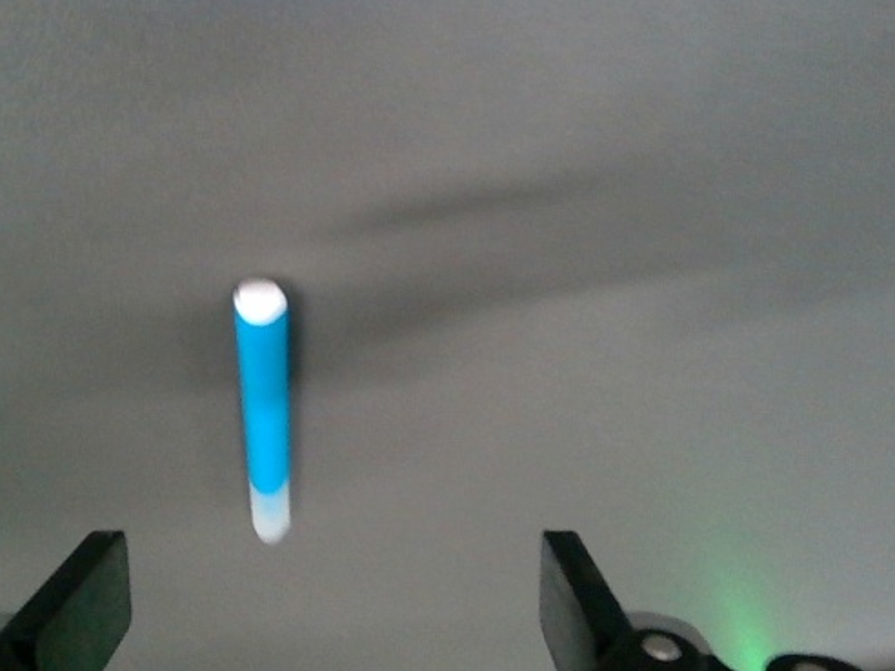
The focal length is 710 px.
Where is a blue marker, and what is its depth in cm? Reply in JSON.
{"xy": [259, 300], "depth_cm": 20.7}
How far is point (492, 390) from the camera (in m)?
0.243
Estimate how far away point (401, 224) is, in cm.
19.5
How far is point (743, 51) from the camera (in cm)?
16.1
